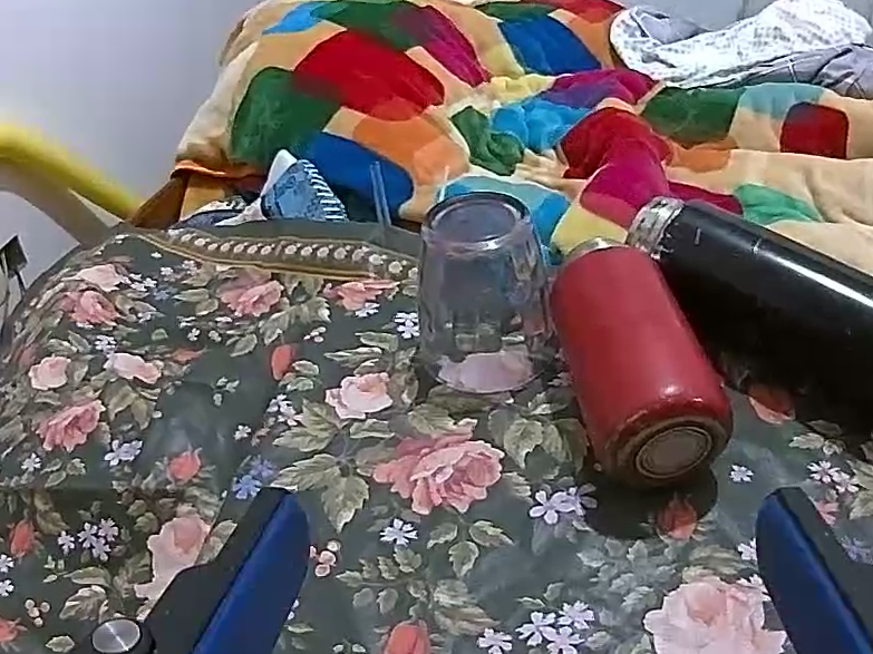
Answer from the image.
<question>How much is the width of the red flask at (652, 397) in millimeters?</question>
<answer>56 millimeters.</answer>
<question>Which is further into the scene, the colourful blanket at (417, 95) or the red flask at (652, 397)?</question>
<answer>The colourful blanket.</answer>
